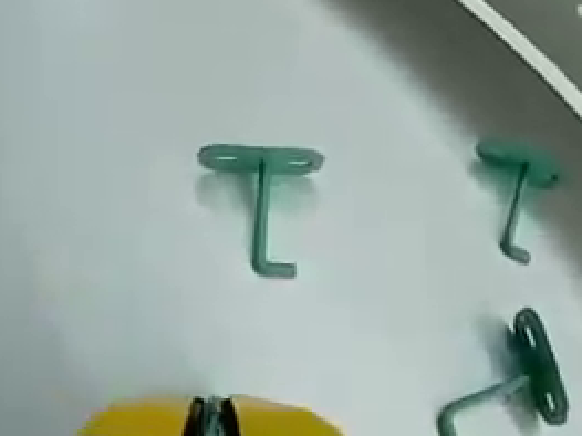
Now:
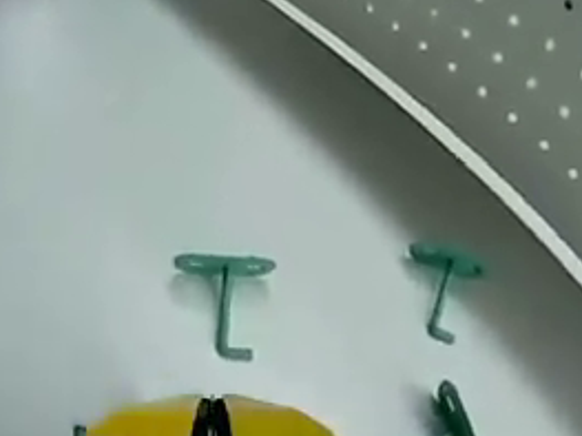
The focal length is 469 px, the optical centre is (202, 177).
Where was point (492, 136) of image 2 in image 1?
[558, 30]
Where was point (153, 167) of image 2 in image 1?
[176, 56]
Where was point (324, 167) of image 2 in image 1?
[374, 56]
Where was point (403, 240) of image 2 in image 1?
[469, 140]
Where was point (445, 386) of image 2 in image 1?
[525, 314]
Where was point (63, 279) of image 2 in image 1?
[69, 188]
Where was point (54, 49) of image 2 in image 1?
out of view
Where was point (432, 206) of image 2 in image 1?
[497, 105]
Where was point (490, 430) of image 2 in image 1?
[567, 371]
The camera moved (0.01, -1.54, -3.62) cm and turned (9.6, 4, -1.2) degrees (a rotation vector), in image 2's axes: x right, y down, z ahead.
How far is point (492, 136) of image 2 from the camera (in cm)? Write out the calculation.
In image 1: (558, 30)
Lens distortion: too large to triangulate
Estimated depth ≈ 24.9 cm
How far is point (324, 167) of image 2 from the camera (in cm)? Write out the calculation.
In image 1: (374, 56)
Lens distortion: too large to triangulate
Estimated depth ≈ 26.5 cm
